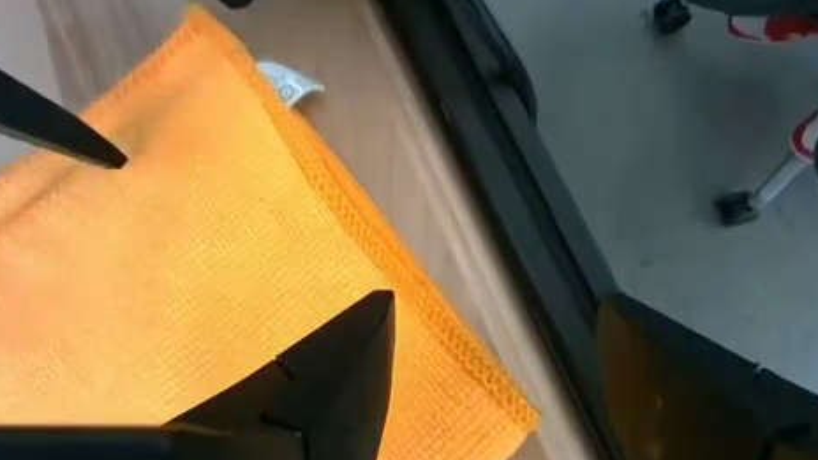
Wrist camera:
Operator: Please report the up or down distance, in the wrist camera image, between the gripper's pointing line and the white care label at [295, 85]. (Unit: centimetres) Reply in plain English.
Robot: According to the wrist camera, the white care label at [295, 85] sits relative to the claw's center line at 3.7cm up.
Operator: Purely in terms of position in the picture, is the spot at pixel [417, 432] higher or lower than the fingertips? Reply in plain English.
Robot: In the picture, the spot at pixel [417, 432] appears lower than the fingertips.
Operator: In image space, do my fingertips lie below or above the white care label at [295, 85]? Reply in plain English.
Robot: In the shot, the fingertips are below the white care label at [295, 85].
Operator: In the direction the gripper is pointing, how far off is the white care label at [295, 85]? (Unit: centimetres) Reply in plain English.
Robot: For the fingertips to be even with the white care label at [295, 85], the arm must advance 7.4cm.
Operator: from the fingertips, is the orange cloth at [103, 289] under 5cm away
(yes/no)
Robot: no
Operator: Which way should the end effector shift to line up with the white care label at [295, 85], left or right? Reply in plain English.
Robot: Relative to my fingers, the white care label at [295, 85] is on my left.
